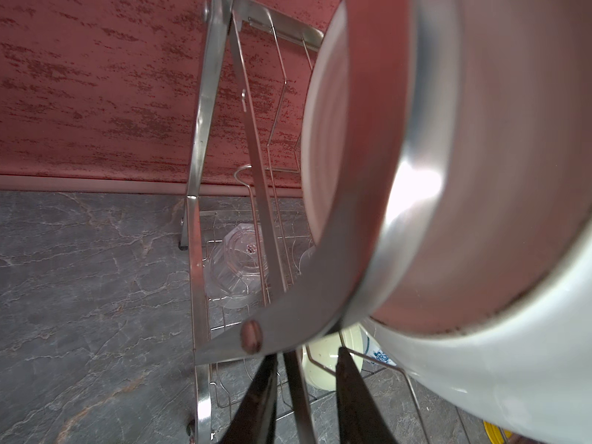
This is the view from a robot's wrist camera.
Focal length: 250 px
- Which has more distance from the camera: point (214, 50) or point (90, 169)?
- point (90, 169)
- For this image, is point (170, 115) less than 0.51 meters away from the camera?
- yes
- From this vantage point, how far off is point (102, 240), in metres?
- approx. 0.361 meters
- Quick check: how far is point (180, 275) from point (183, 76), in metres?
- approx. 0.254 meters
- Depth of point (46, 186) from the viewer, in metres?
- approx. 0.359 meters
- does point (183, 76) exceed 0.6 meters in distance from the camera
- no
- What's the length of the vector from point (46, 186) to point (170, 115), in metres?
- approx. 0.201 meters
- Estimate the distance between the camera and point (180, 275). I need it in metres.
- approx. 0.385 meters
